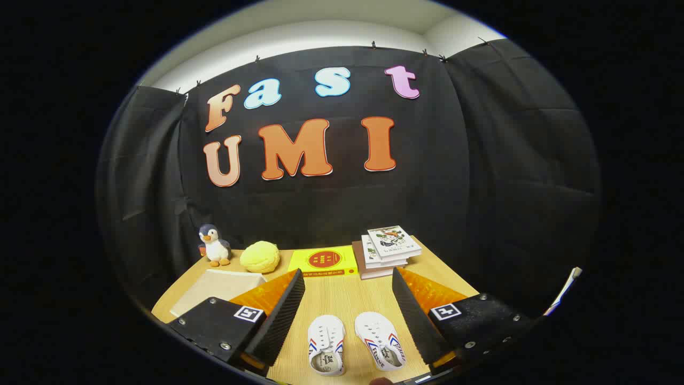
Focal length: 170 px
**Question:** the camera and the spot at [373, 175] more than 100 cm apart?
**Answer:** no

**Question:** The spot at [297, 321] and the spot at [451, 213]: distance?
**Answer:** roughly 94.9 cm

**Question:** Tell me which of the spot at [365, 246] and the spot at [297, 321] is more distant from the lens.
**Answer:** the spot at [365, 246]

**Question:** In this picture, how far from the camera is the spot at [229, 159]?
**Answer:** roughly 80.9 cm

